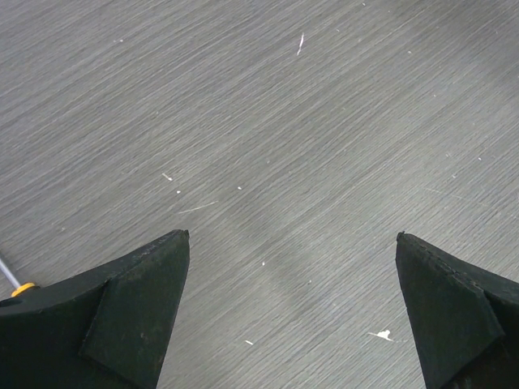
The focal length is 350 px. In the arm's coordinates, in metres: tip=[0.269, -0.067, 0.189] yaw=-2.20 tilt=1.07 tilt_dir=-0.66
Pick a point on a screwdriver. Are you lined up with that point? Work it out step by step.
Screwdriver: pixel (17, 284)
Going straight down, the gripper lands at: (283, 253)
Error right in the picture: about -0.228 m
Error up in the picture: about -0.027 m
Picture right, in the arm's axes = (cos(yaw), sin(yaw)) = (cos(-2.20), sin(-2.20)) = (-0.589, -0.808)
Picture up, in the arm's axes = (-sin(yaw), cos(yaw)) = (0.808, -0.589)
Move = error right * picture right + error up * picture up = -0.228 * (-0.589, -0.808) + (-0.027) * (0.808, -0.589) = (0.112, 0.200) m
New position = tip + move = (0.269, -0.067) + (0.112, 0.200) = (0.381, 0.133) m
Distance to move = sqrt(0.112^2 + 0.200^2) = 0.229 m
Lined up (within 0.02 m)? 0.229 >= 0.02, so no
